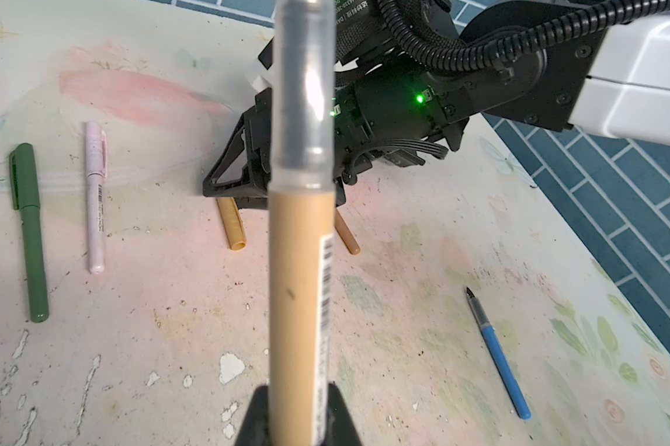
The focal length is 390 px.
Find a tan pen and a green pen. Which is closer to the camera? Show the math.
Tan pen: at (306, 252), depth ≈ 6.5 cm
Green pen: at (22, 160), depth ≈ 30.9 cm
Comparison: 6.5 < 30.9
Answer: tan pen
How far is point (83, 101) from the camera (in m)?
0.381
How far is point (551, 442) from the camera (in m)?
0.372
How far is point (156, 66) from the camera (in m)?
0.455
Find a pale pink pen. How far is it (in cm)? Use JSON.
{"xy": [96, 138], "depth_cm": 34.8}
